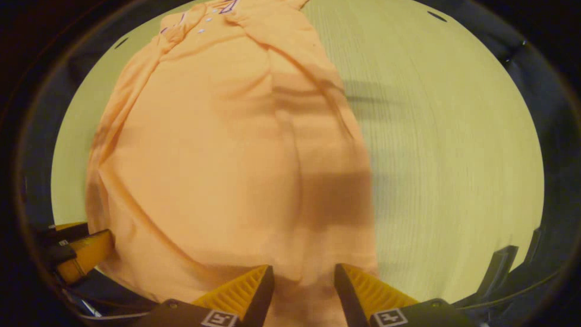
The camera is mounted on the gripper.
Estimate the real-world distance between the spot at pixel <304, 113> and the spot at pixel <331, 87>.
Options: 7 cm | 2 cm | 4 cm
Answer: 4 cm
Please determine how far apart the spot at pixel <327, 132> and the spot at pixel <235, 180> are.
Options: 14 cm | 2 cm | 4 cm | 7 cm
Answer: 7 cm
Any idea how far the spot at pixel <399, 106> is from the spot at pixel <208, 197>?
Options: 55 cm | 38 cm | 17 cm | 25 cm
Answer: 17 cm
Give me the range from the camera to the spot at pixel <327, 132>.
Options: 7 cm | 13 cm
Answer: 13 cm
